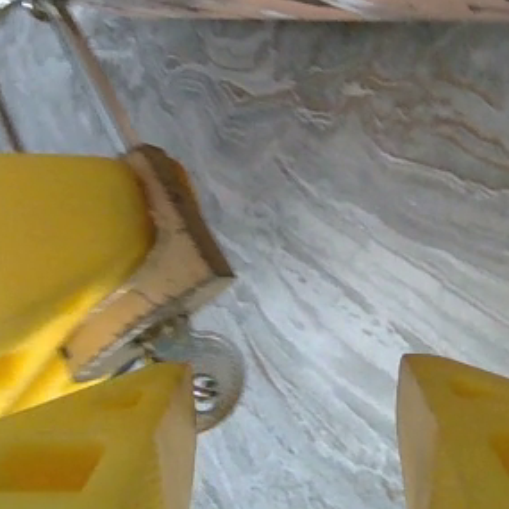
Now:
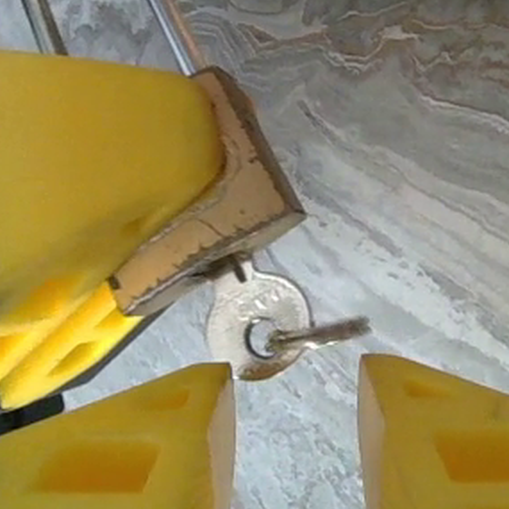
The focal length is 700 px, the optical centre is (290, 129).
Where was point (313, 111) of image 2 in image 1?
[287, 167]
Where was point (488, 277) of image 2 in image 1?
[451, 336]
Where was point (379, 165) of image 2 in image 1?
[348, 221]
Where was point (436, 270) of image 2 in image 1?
[405, 328]
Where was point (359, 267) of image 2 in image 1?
[337, 323]
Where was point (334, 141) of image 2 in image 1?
[308, 197]
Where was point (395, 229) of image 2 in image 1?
[366, 286]
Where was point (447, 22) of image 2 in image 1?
[399, 78]
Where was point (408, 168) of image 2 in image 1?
[373, 225]
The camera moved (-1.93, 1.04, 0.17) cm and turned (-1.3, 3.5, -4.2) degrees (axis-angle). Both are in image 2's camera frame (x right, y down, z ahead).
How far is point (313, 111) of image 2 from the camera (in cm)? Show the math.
Same point in image 1: (287, 167)
Lens distortion: small
Without the rotation = (287, 167) rotated by (1.3, -3.5, 4.2) degrees = (242, 149)
Parallax in x = 242 - 313 = -71 px
Pixels from centre = 242 - 290 = -48 px
Depth = (focal length * move right - pixels from centre * move ahead) / parallax = (700 * (-1.93) - (-48) * 0.17) / (-71) = (-1351 - (-8.16)) / (-71) = -1342.84 / (-71) = 18.9 cm
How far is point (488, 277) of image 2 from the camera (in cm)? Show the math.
Same point in image 1: (451, 336)
Lens distortion: small
Without the rotation = (451, 336) rotated by (1.3, -3.5, 4.2) degrees = (391, 326)
Parallax in x = 391 - 488 = -97 px
Pixels from centre = 391 - 290 = 101 px
Depth = (focal length * move right - pixels from centre * move ahead) / parallax = (700 * (-1.93) - 101 * 0.17) / (-97) = (-1351 - 17.17) / (-97) = -1368.17 / (-97) = 14.1 cm
